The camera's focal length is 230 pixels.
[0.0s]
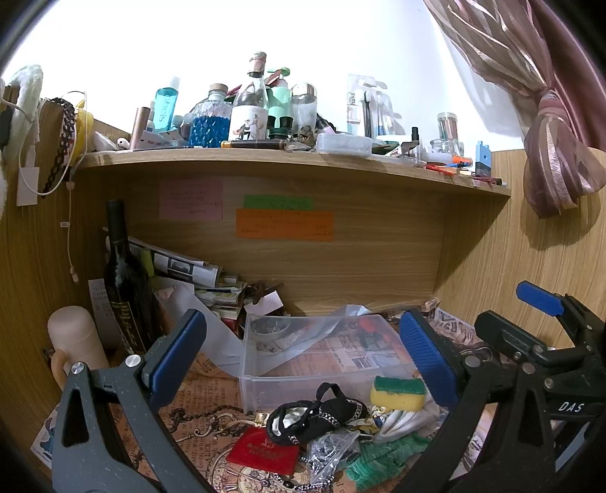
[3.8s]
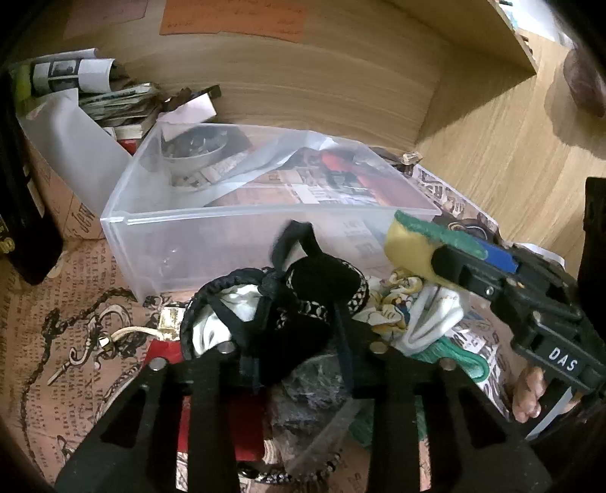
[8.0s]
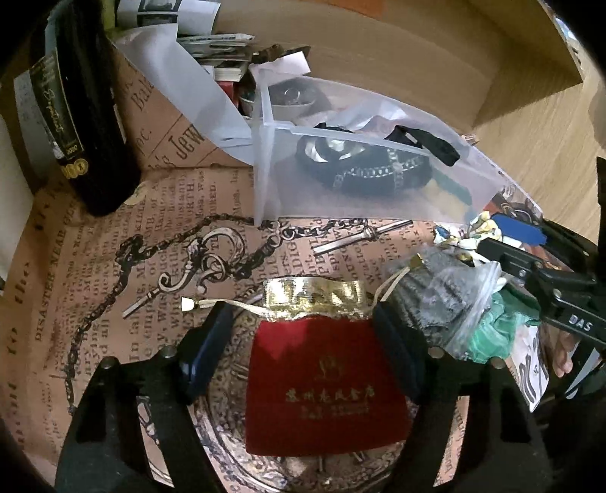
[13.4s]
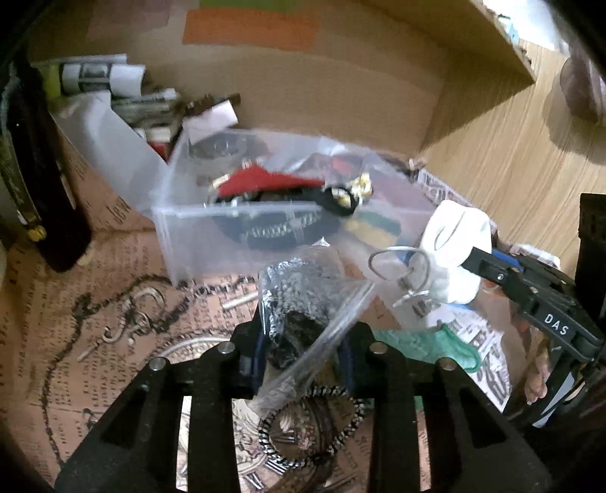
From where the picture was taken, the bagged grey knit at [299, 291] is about 9.6 cm away.
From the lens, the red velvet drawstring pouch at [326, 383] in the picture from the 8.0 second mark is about 8.8 cm away.
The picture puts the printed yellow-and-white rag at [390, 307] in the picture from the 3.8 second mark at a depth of 12.3 cm.
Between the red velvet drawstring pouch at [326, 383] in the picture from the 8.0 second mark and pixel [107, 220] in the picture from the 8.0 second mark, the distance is 20.4 cm.
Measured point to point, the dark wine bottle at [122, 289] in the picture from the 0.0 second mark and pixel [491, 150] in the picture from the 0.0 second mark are 74.4 cm apart.
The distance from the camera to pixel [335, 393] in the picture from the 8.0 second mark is 8.5 cm.
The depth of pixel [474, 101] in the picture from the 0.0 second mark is 39.7 cm.
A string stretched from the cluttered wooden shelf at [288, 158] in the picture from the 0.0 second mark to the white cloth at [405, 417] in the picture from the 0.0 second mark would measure 33.7 cm.
